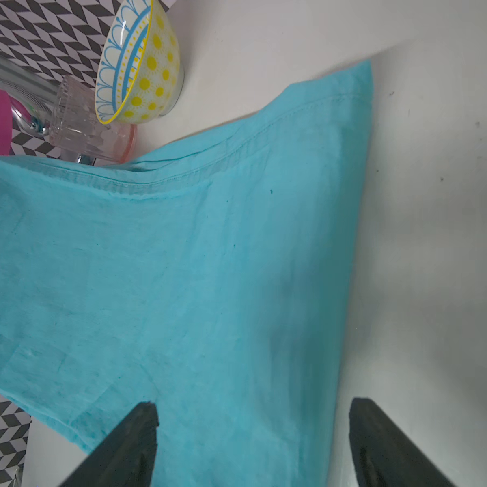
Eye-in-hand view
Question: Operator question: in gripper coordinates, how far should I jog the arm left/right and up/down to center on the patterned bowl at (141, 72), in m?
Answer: 0.081 m to the left, then 0.112 m up

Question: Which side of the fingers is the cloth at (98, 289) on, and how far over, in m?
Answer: 0.131 m to the left

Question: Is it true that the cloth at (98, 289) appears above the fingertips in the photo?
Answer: yes

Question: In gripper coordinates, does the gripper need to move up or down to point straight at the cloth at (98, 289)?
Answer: down

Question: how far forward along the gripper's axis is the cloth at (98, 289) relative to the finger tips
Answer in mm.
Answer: 155 mm

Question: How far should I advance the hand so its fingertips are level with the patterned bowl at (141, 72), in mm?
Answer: 209 mm

